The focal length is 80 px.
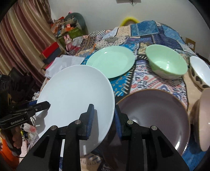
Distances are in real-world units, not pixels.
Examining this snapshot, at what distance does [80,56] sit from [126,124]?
0.726 m

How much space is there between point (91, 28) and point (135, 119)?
181.8 centimetres

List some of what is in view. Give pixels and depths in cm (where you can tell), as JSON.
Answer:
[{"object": "pale pink dish", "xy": [203, 118]}, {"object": "brown-rimmed mauve plate", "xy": [155, 111], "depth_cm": 13.5}]

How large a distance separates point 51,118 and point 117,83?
0.619 feet

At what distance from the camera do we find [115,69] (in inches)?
10.26

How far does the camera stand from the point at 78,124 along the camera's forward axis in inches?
2.88

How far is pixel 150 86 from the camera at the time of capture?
17.6cm

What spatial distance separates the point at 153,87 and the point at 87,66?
6.43 inches

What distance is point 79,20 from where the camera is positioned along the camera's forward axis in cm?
115.5

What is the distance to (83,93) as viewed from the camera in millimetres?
161

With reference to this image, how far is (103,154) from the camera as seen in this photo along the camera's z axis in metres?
0.118

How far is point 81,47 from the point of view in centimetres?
86.2

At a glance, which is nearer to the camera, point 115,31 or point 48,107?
point 48,107

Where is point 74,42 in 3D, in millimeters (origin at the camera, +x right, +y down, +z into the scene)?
(-348, -543, 840)

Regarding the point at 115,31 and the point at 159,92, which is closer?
the point at 159,92

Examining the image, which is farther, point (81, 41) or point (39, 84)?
point (39, 84)

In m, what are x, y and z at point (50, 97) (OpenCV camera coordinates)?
(-0.131, 0.026, 0.174)

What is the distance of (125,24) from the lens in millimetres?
1088
